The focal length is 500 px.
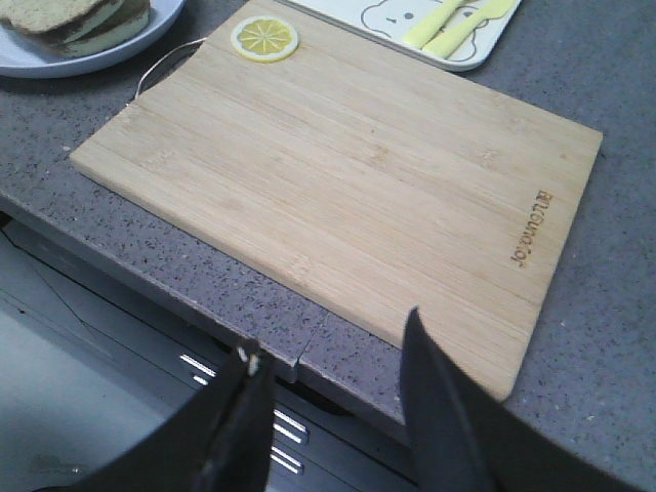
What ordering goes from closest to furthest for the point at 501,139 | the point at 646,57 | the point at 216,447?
the point at 216,447, the point at 501,139, the point at 646,57

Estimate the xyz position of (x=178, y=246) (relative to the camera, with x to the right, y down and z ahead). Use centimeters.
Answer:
(-9.9, 0.8, 34.3)

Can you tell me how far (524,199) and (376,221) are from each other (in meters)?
0.109

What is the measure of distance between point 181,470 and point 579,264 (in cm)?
34.8

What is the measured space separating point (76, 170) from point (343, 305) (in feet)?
0.725

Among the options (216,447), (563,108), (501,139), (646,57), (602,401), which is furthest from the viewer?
(646,57)

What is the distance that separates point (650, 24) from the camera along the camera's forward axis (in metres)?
0.513

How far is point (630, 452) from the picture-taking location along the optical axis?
0.946 ft

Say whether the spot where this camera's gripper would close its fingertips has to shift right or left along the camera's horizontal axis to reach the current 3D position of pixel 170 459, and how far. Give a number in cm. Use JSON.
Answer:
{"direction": "left", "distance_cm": 2.4}

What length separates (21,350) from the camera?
104.9cm

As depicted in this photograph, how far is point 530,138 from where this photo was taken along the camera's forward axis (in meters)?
0.394

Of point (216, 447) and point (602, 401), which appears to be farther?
point (602, 401)

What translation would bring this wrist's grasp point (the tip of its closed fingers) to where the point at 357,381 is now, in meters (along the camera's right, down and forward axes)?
(0.016, 0.057, 0.187)

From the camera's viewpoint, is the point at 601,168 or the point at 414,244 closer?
the point at 414,244

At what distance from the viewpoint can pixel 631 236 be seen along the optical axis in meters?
0.370

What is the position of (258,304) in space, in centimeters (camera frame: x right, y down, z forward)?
(-4.3, 4.6, 32.5)

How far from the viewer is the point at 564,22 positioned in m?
0.505

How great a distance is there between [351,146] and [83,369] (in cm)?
89.3

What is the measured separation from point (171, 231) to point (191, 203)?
2.4 cm

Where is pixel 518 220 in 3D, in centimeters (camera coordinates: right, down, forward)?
(13.4, -0.9, 35.2)

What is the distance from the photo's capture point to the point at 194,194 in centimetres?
35.0

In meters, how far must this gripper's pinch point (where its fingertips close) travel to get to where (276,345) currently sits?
0.202

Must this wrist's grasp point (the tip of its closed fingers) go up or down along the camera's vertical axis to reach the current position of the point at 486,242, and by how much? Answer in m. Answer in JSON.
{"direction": "up", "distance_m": 0.026}

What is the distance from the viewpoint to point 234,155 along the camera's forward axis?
371mm

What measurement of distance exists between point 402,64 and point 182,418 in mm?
404

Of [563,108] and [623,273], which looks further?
[563,108]

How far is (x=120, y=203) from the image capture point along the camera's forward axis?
1.175 ft
